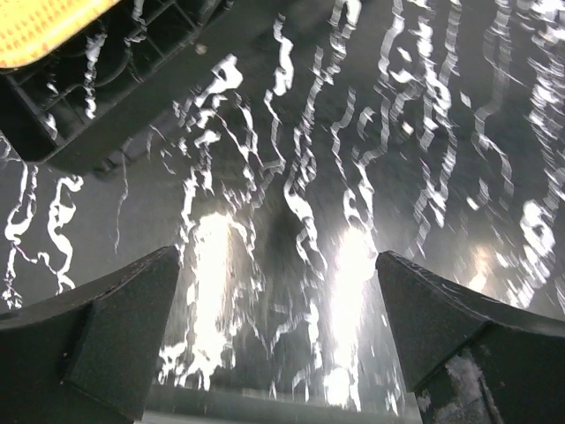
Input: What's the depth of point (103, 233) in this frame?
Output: Around 0.313 m.
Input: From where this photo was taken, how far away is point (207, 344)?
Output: Around 0.310 m.
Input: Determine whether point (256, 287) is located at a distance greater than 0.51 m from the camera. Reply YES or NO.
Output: NO.
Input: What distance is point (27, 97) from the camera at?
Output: Around 0.310 m.
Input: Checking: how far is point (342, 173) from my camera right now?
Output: Around 0.311 m.
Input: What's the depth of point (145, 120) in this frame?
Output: Around 0.281 m.
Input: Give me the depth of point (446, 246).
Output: Around 0.309 m.
